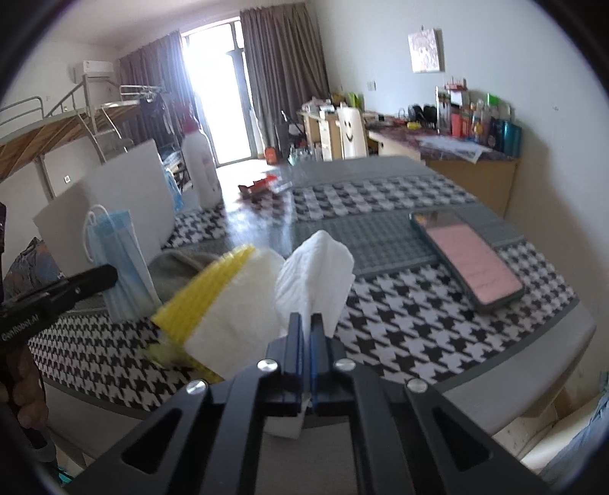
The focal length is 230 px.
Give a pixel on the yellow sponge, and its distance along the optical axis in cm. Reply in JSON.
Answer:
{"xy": [213, 289], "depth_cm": 16.0}

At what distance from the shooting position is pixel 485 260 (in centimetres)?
18.9

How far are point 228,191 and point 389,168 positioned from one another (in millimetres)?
343

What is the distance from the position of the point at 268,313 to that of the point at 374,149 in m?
1.03

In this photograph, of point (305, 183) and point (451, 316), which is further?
point (305, 183)

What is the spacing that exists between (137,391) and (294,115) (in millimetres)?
3749

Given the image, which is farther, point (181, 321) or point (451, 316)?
point (451, 316)

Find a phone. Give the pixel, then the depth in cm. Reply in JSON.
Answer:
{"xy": [468, 259], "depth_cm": 19.4}

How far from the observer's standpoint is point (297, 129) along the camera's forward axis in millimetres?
2757

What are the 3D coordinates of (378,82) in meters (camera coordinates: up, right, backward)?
(1.542, 0.644, -1.520)

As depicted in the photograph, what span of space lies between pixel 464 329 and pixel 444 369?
4.2cm

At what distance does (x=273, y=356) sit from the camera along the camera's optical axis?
0.09 m

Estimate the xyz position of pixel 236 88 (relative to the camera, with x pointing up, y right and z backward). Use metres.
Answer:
(2.684, -1.077, -2.838)

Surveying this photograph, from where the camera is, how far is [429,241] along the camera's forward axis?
0.23 metres

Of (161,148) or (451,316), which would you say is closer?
(451,316)

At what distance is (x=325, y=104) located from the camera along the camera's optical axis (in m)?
2.36

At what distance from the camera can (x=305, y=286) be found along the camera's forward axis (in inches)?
5.21

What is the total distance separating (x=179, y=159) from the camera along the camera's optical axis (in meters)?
2.96

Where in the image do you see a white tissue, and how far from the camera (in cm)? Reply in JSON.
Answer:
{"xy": [316, 274], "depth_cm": 13.7}

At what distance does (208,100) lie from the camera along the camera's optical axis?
2.85 metres
